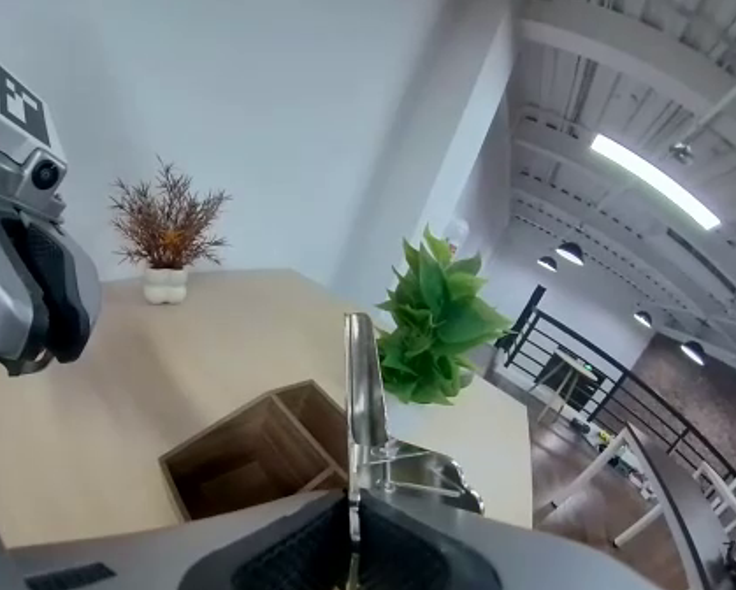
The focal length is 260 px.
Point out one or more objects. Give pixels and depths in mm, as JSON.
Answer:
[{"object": "box", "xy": [257, 452], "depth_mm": 235}]

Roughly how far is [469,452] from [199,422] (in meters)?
0.445

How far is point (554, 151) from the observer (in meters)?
2.722

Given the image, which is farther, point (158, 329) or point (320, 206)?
point (320, 206)

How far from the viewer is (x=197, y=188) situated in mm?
652

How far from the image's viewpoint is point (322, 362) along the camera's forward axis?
514mm

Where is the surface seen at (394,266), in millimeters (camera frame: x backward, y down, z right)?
(-1430, -155, 139)

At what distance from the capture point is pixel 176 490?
135 millimetres

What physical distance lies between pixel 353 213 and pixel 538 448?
2468 millimetres

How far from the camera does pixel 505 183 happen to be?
12.899 ft

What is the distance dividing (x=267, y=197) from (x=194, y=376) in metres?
0.698

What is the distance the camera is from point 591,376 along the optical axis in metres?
2.289

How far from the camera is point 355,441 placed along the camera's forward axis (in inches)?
4.02

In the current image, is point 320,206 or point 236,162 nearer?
point 236,162

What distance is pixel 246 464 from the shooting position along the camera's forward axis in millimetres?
231

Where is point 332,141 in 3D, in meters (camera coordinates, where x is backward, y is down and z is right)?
(-0.999, -0.599, -0.127)

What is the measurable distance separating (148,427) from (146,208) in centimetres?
42.1

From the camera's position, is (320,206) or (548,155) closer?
(320,206)
